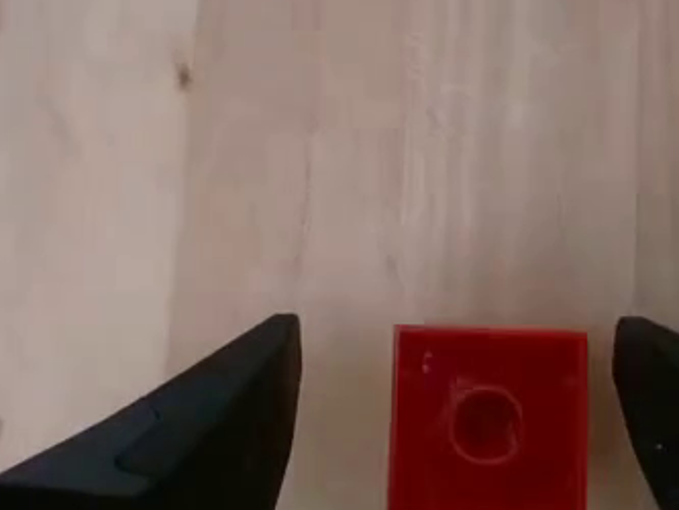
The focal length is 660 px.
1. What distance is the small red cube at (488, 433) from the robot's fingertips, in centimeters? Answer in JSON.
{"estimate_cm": 1.3}
